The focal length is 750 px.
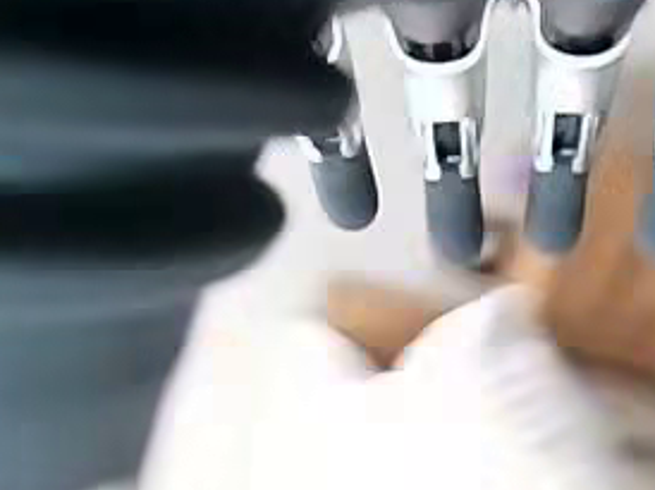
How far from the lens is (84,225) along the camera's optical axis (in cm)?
6.8

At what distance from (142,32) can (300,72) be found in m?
0.013

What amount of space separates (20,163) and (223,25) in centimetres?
1.9

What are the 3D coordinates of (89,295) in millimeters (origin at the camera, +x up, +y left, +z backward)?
(-5, 20, -70)

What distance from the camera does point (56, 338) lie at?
0.252 ft

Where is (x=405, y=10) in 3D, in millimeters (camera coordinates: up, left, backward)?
(36, -13, -124)

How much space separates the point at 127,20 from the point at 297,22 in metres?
0.013

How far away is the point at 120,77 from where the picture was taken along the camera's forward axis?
5.9cm

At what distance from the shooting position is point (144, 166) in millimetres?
69

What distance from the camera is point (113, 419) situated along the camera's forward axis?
0.089 metres

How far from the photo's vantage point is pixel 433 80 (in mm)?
143

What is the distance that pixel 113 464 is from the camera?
9.5cm

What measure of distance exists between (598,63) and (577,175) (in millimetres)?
33

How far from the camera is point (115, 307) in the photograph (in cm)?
7.4

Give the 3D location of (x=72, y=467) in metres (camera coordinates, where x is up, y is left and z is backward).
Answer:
(-0.026, 0.029, -0.090)

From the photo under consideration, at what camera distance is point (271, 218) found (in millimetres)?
82
